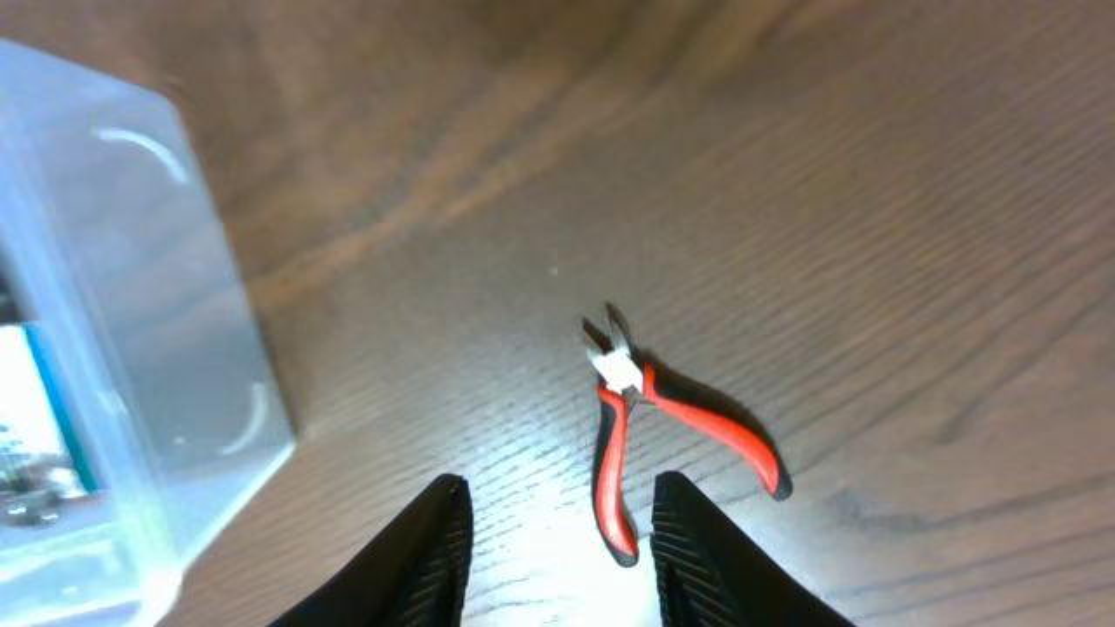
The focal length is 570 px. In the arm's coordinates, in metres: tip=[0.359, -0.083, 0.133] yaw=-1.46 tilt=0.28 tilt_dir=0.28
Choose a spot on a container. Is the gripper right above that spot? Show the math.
Container: at (117, 269)
Where the gripper would land: (570, 342)
Offset right in the image ≈ -0.197 m
Offset up in the image ≈ 0.029 m
Image right, in the arm's axes = (cos(yaw), sin(yaw)) = (cos(-1.46), sin(-1.46)) = (0.111, -0.994)
Image up, in the arm's axes = (-sin(yaw), cos(yaw)) = (0.994, 0.111)
Move = offset right × image right + offset up × image up = -0.197 × (0.111, -0.994) + 0.029 × (0.994, 0.111) = (0.007, 0.199) m
Goal = tip + move = (0.359, -0.083) + (0.007, 0.199) = (0.366, 0.116) m
Length of the move = √(0.007² + 0.199²) = 0.199 m
Lined up (within 0.02 m)? 0.199 ≥ 0.02, so no
